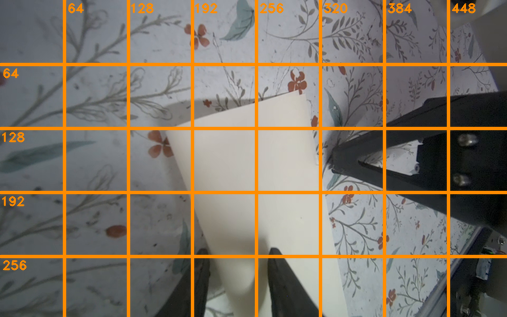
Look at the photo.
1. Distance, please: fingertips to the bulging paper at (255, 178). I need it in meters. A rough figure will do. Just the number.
0.04
